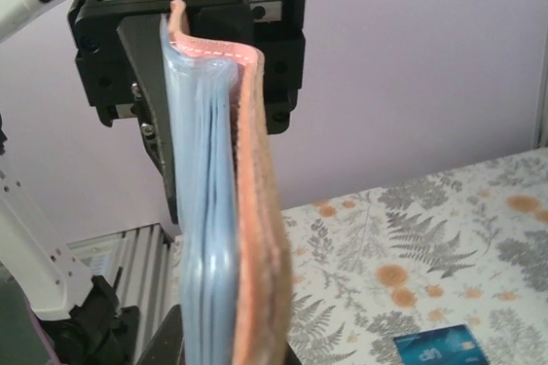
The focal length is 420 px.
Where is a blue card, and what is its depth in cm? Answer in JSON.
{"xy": [441, 350], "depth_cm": 47.0}
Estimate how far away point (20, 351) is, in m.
0.645
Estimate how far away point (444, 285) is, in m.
0.539
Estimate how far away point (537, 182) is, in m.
0.645
